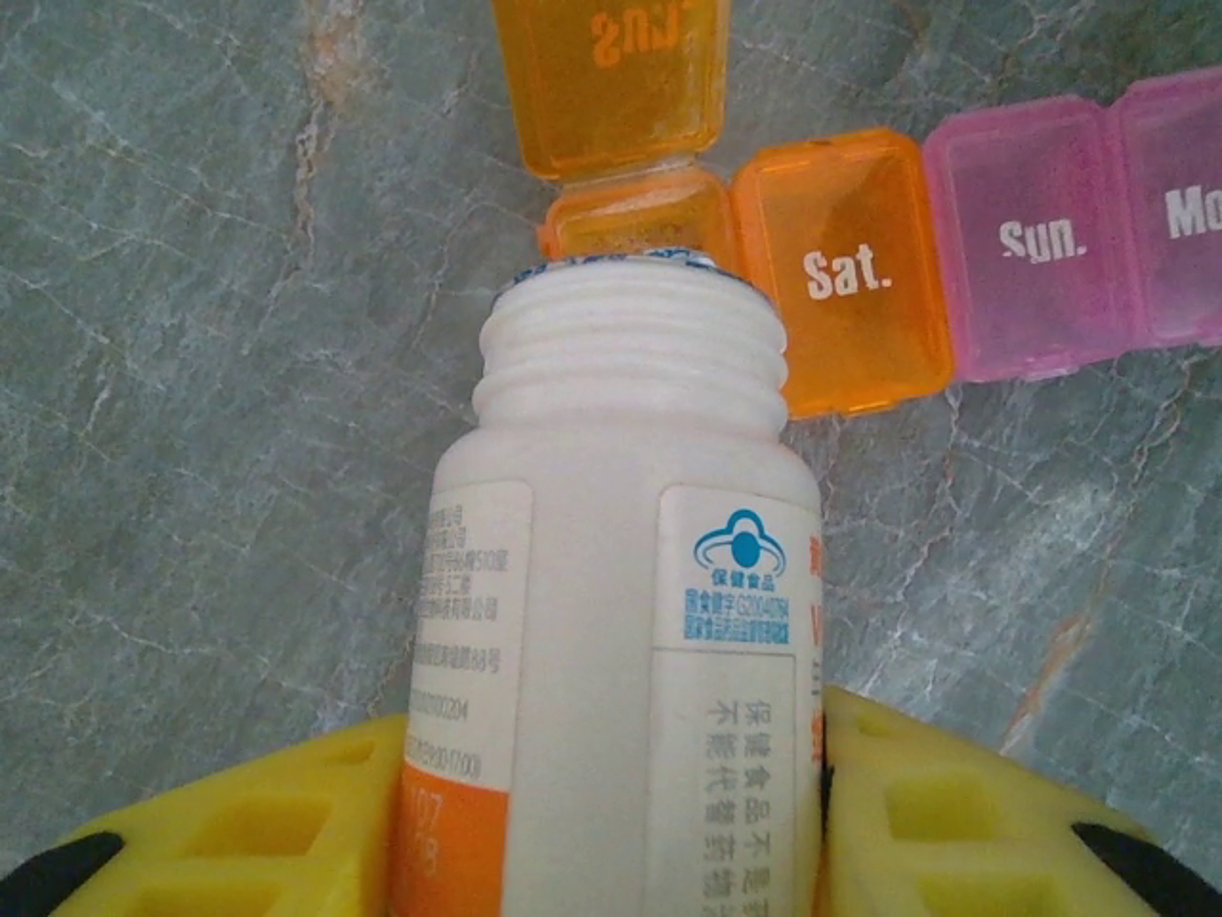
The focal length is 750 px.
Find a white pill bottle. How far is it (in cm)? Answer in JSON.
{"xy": [617, 711], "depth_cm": 6.2}
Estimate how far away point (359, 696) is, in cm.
13.5
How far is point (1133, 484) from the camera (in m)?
0.137
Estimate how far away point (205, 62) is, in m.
0.127
